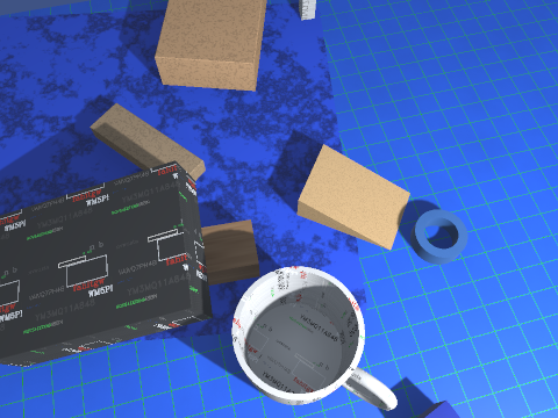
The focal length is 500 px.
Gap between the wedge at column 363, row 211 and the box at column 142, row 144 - 10.6 cm
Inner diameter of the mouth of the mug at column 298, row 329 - 8.7 cm
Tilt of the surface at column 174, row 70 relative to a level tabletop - 90°
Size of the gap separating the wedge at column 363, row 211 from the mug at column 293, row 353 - 7.8 cm
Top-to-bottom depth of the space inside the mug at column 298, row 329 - 8.0 cm
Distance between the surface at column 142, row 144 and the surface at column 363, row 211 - 23.1 cm
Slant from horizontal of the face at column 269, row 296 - 88°
